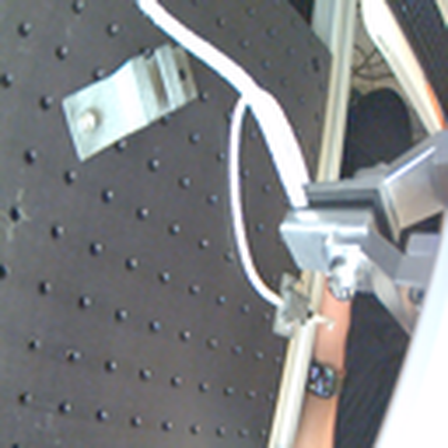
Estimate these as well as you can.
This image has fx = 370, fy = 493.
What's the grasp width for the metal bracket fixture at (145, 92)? 3.0 cm wide.
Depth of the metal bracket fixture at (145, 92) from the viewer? 19.8 cm or so.
